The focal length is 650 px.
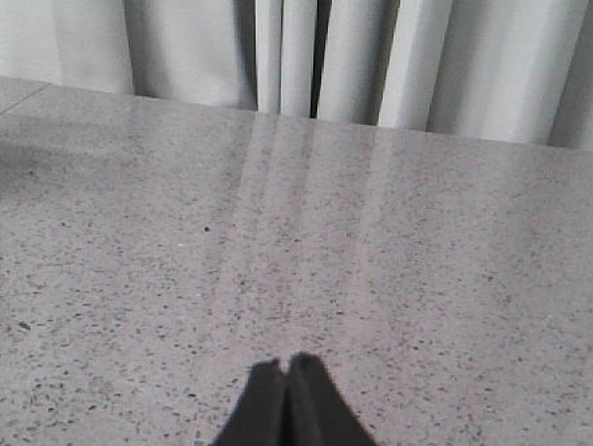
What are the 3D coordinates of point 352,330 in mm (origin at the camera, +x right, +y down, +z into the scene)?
(25, 47, 290)

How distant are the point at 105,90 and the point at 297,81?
17.8cm

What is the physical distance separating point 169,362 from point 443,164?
1.094ft

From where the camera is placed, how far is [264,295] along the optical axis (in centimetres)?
30.8

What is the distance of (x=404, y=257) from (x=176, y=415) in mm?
175

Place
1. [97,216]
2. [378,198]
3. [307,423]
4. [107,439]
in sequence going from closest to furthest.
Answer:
[307,423] < [107,439] < [97,216] < [378,198]

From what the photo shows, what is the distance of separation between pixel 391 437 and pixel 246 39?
467 mm

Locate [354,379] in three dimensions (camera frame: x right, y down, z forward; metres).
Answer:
(0.023, 0.062, 0.258)

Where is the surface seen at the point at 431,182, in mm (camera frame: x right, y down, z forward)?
(99, -29, 481)

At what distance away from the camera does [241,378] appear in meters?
0.25

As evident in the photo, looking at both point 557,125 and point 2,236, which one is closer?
point 2,236

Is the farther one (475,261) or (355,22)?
(355,22)

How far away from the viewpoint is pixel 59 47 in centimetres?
58.4

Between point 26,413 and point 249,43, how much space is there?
0.47 m

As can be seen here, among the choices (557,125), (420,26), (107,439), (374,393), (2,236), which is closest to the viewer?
(107,439)

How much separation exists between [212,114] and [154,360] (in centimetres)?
35.2

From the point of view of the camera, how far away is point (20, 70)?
0.60 metres

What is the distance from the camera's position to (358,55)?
61.5 cm

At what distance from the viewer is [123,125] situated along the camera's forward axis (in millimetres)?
516

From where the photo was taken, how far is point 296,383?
0.10 metres

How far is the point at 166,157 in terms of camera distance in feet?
1.52

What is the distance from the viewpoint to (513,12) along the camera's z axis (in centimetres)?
58.1

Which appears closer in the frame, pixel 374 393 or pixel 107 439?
pixel 107 439
